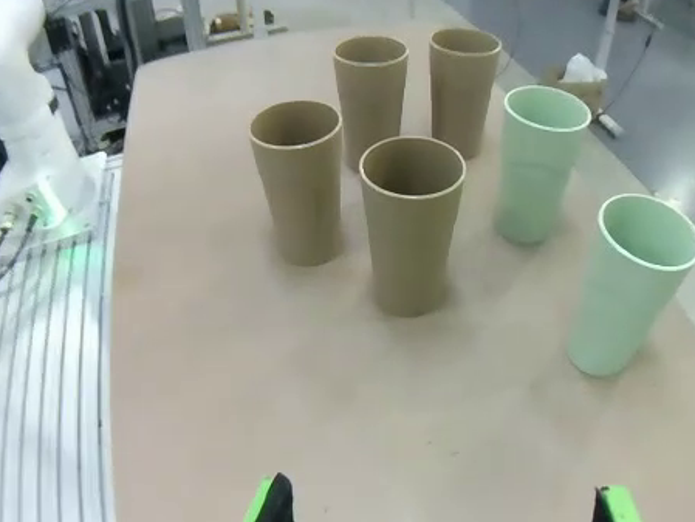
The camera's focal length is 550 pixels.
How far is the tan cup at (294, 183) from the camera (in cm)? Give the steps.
True size ≈ 7.2 cm
Endpoints: (263, 183), (339, 183)
Apparent size = 339 - 263 = 76 px
Depth = focal length × true size / apparent size = 550 × 7.2 / 76 = 52.1 cm
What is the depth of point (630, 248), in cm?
46.0
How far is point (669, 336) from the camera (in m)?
0.540
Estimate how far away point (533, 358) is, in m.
0.519
